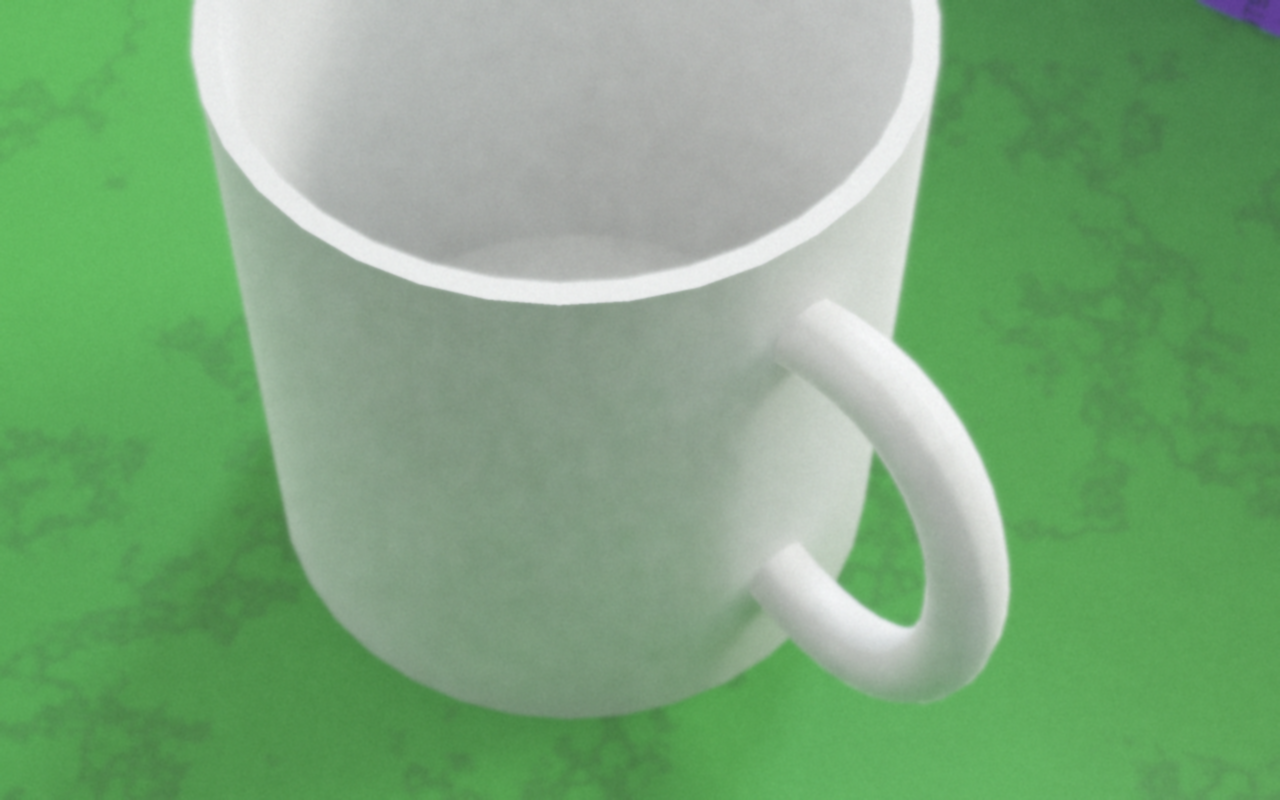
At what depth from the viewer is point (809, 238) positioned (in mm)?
262

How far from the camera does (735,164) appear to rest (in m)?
0.36

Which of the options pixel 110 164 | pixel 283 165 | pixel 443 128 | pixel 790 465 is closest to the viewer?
pixel 790 465

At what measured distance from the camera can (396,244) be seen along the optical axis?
1.209ft

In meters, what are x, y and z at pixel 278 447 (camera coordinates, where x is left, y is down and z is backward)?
(0.051, 0.007, -0.325)

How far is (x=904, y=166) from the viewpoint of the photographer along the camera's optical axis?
10.83 inches

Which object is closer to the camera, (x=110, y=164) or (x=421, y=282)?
(x=421, y=282)

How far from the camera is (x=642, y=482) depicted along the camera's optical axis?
287mm

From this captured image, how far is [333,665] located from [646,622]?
53mm

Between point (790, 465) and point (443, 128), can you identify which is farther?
point (443, 128)

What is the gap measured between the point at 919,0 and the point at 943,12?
14.0 centimetres

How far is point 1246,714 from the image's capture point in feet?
1.11

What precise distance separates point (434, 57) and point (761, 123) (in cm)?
5.0

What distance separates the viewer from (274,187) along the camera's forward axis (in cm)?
26.5

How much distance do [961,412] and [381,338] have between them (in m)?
0.13

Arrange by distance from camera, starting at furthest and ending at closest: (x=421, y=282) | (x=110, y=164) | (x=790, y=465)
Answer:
(x=110, y=164)
(x=790, y=465)
(x=421, y=282)

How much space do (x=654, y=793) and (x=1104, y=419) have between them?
9.8cm

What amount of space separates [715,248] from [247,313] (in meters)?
0.10

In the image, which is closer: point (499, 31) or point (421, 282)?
point (421, 282)

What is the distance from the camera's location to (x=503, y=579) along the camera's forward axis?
1.002ft

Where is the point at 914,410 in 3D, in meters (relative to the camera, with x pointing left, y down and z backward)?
(-0.032, 0.001, -0.265)

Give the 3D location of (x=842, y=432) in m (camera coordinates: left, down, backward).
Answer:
(-0.027, 0.004, -0.310)

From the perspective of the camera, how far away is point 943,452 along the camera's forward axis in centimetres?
26.5
